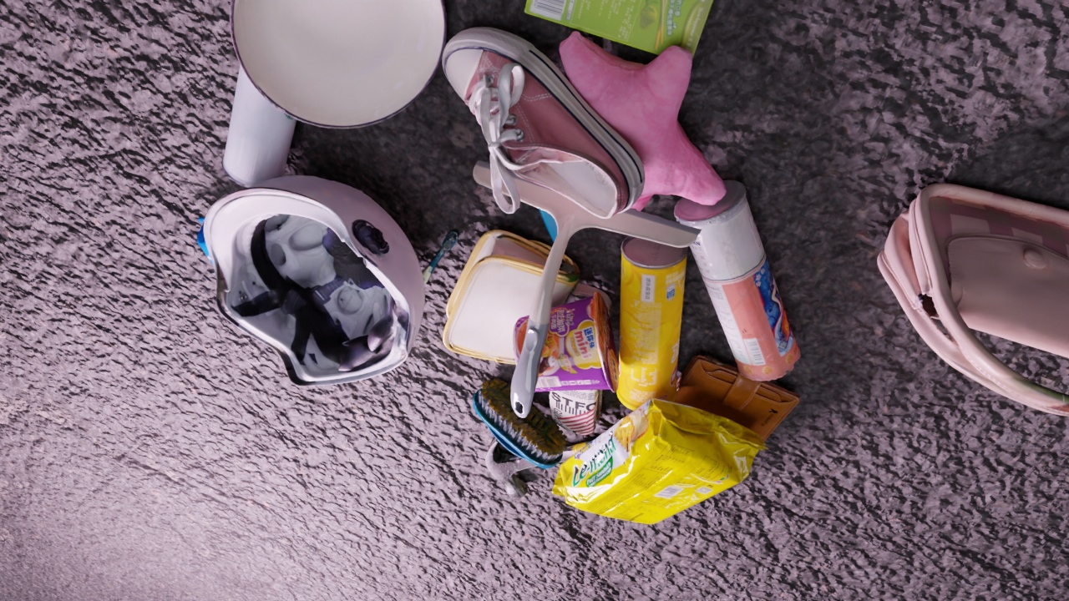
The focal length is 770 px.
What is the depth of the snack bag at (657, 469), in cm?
93.6
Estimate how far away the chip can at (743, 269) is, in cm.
79.2
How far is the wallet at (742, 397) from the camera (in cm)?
91.9
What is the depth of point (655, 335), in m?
0.819
